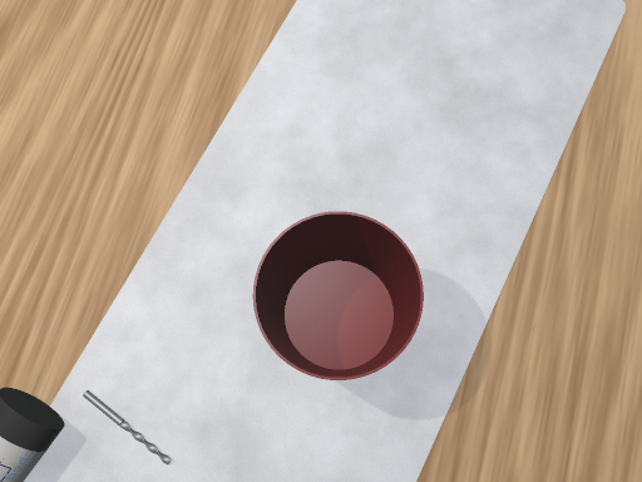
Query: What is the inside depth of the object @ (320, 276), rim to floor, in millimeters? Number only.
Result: 81
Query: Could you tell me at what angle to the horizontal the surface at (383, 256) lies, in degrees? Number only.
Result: 85
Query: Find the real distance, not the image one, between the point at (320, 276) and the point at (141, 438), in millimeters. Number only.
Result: 152
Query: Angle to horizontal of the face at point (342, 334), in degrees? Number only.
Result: 0
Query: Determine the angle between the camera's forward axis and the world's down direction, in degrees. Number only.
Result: 15
